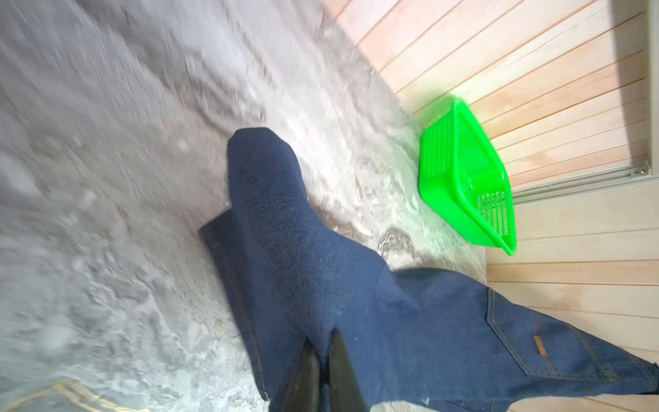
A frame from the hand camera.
If I'm looking through this camera, how far away is pixel <249, 32>? Round it. Reply in plain English.
Answer:
Relative to the camera, pixel <249, 32> sits at a depth of 32 cm.
Quick check: how far is pixel <545, 162> from pixel <551, 80>? Round it. Reply in plain English.
Answer:
In the real scene, pixel <545, 162> and pixel <551, 80> are separated by 27 cm, point to point.
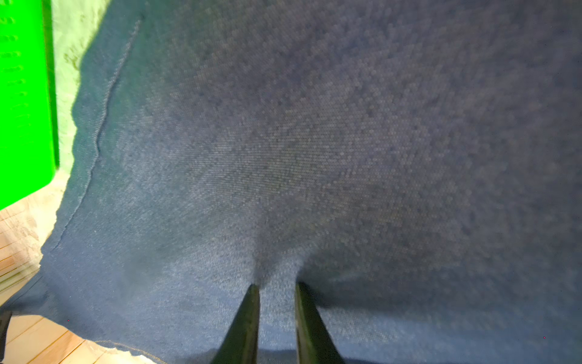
If I'm looking through this camera, how far away is pixel <249, 331>? Round it. Reply in plain English.
Answer:
Relative to the camera, pixel <249, 331> sits at a depth of 7 cm.
Quick check: how far is pixel <51, 199> from pixel <67, 217>? Round it. Reply in plain English.
Answer:
In the real scene, pixel <51, 199> and pixel <67, 217> are separated by 5 cm, point to point.
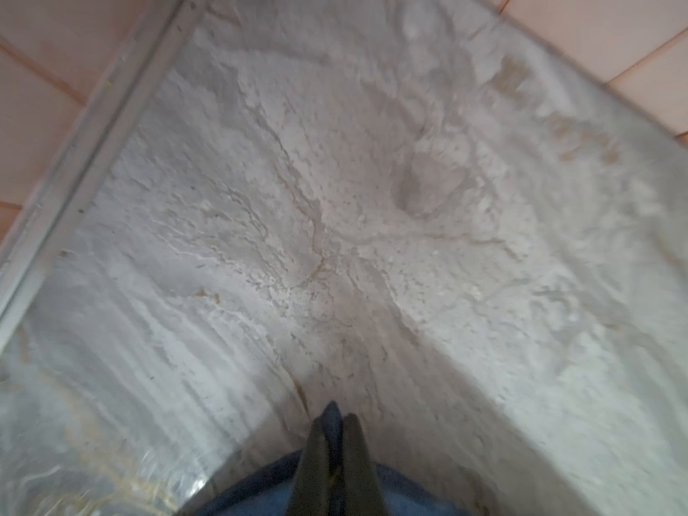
If I'm looking through this camera, how far away is pixel <409, 424>? Round it. Reply in plain English.
Answer:
Relative to the camera, pixel <409, 424> sits at a depth of 14 cm.
Quick check: how far is pixel <188, 474> from pixel <476, 427>? Round it. Reply in plain English.
Answer:
In the real scene, pixel <188, 474> and pixel <476, 427> are separated by 14 cm, point to point.
